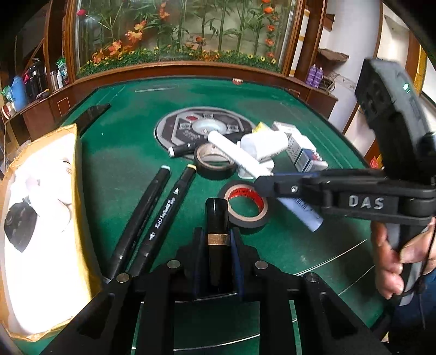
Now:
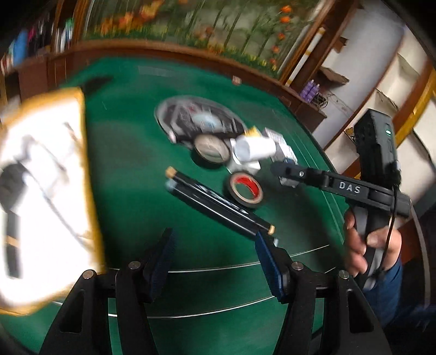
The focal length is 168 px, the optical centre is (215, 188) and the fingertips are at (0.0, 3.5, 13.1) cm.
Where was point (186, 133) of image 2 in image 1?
[187, 145]
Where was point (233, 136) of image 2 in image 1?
[239, 137]
